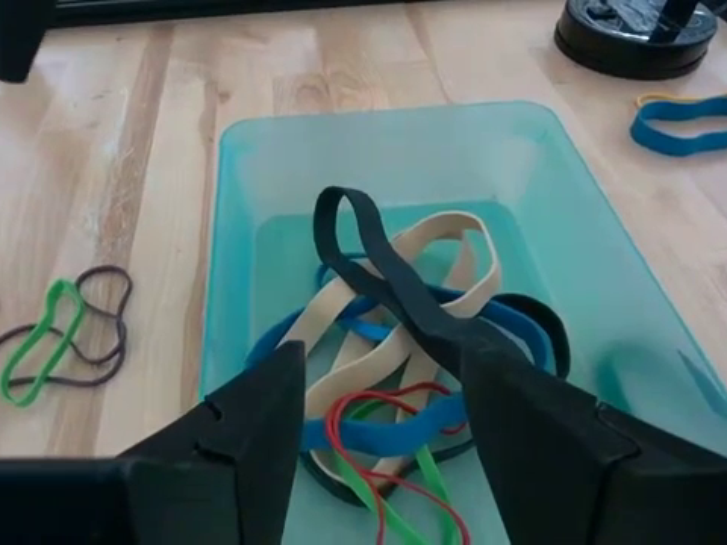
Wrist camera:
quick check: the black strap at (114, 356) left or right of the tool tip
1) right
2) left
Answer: 2)
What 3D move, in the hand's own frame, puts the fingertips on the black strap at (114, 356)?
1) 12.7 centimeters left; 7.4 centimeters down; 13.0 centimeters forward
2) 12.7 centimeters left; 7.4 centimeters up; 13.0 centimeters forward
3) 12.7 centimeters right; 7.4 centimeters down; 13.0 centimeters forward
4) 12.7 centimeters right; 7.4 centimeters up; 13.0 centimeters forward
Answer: 1)
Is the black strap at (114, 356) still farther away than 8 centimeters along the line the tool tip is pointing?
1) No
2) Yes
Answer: 2)
